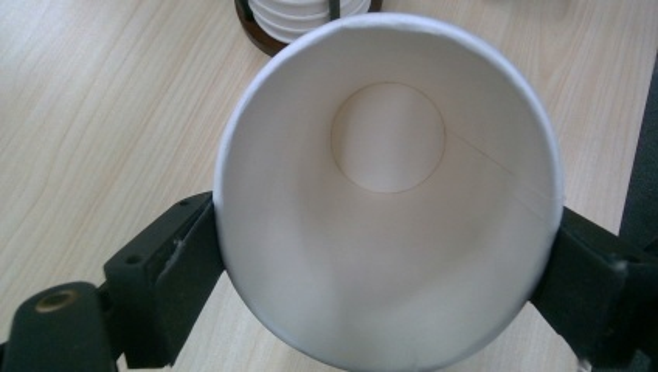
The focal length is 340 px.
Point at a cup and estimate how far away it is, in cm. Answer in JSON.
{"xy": [388, 192], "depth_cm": 14.6}
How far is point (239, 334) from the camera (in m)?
0.205
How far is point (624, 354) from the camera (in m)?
0.064
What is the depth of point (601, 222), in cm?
21.8
